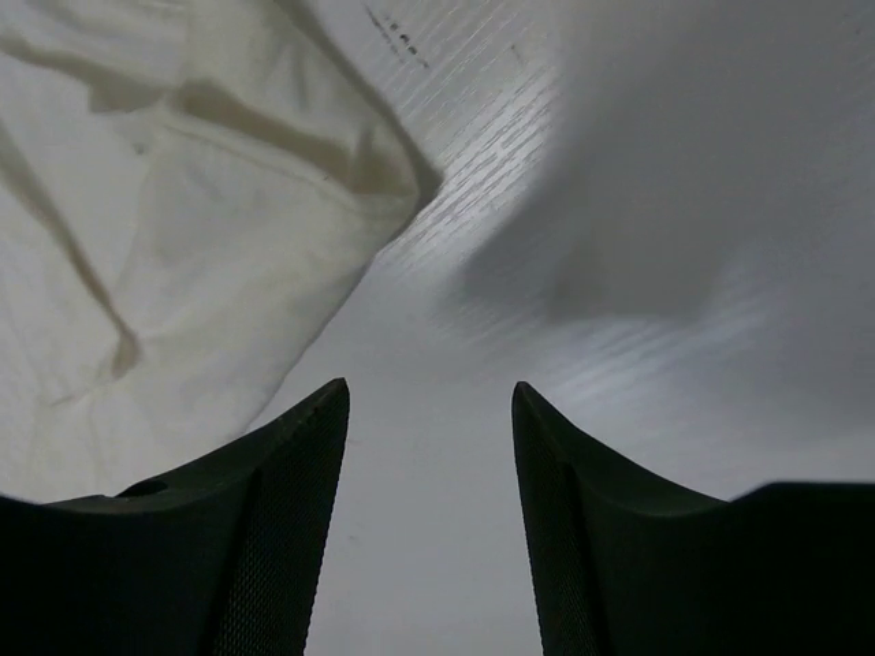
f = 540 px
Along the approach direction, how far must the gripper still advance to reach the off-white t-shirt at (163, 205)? 0.083 m
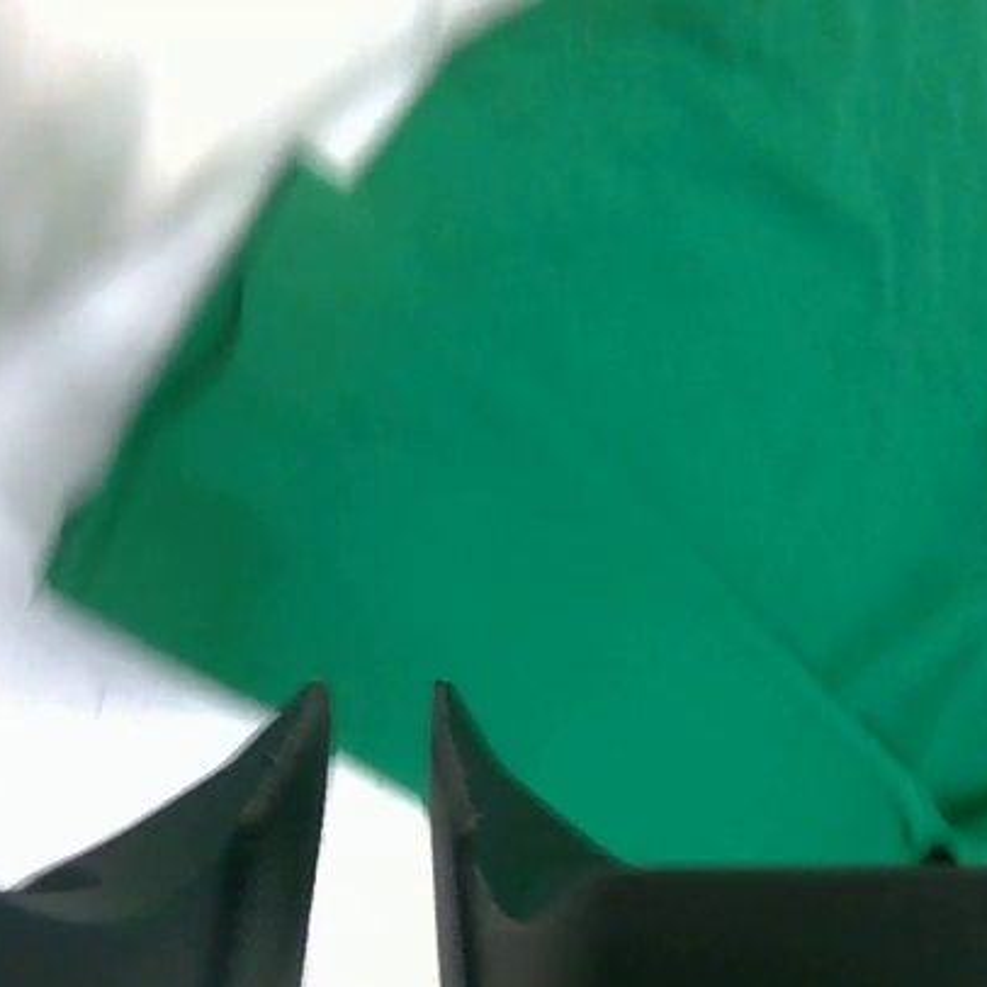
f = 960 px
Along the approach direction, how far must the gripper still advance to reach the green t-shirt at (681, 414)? 0.137 m
